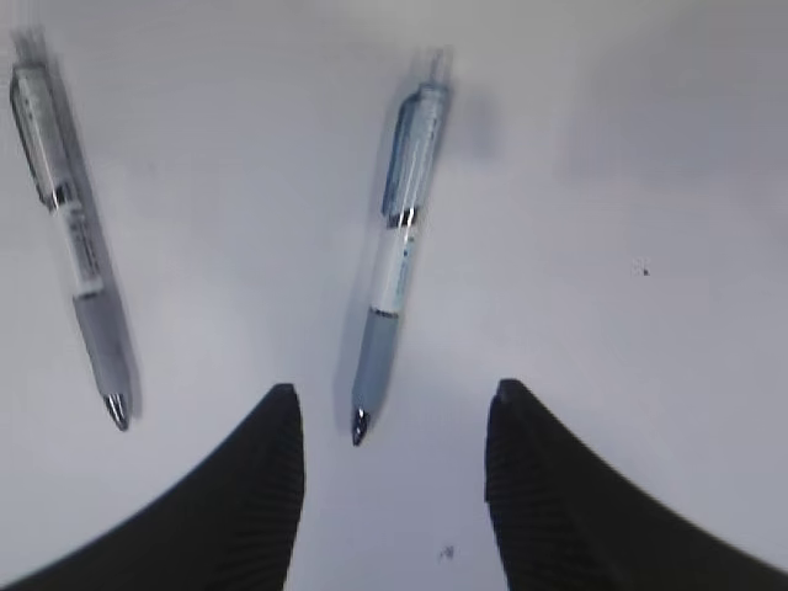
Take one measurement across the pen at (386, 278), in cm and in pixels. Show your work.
Physical span ≈ 15.1 cm
Endpoints: (352, 440), (434, 54)
Span in the image = √((434 − 352)² + (440 − 54)²) = 395 px
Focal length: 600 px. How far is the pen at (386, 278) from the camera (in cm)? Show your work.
Distance = focal length × physical span ÷ span in the image = 600 × 15.1 ÷ 395 = 22.9 cm
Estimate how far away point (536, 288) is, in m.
0.236
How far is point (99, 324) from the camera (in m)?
0.234
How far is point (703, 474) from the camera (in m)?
0.246
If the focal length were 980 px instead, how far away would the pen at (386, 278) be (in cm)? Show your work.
Distance = focal length × physical span ÷ span in the image = 980 × 15.1 ÷ 395 = 37.5 cm
